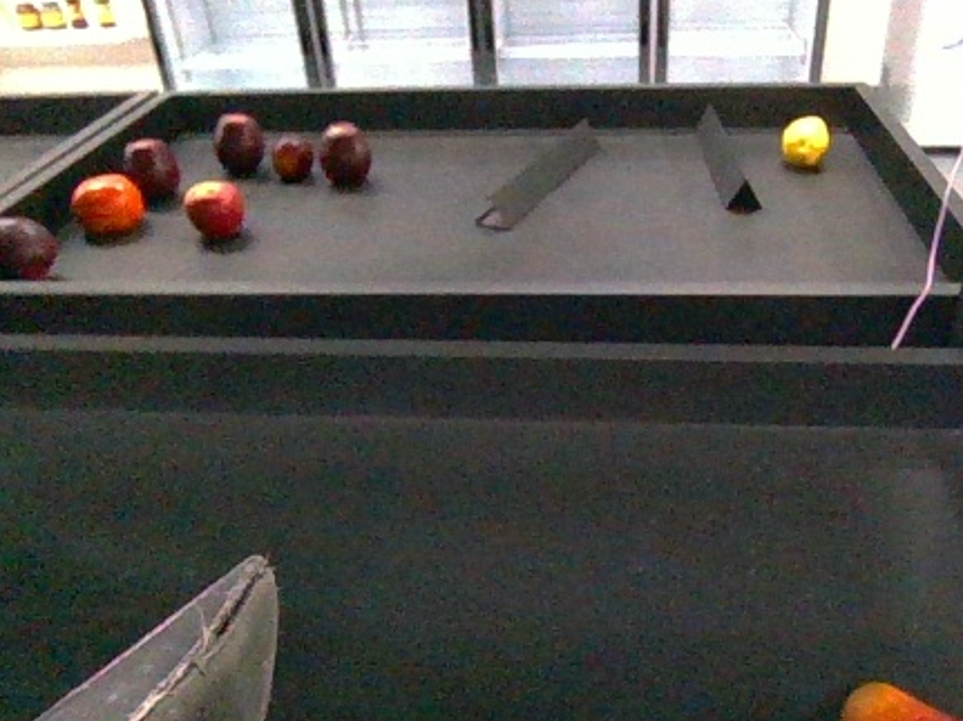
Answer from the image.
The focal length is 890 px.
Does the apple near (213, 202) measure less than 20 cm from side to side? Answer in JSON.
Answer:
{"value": true}
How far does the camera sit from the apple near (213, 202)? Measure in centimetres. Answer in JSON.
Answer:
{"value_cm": 114.4}
